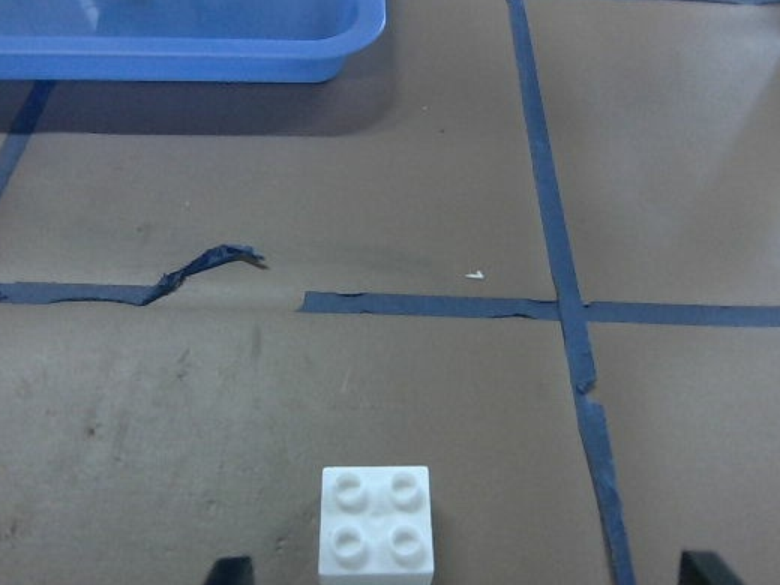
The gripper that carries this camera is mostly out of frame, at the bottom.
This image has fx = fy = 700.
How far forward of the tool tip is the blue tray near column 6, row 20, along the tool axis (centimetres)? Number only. 22.7
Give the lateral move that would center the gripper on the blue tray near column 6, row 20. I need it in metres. 0.226 left
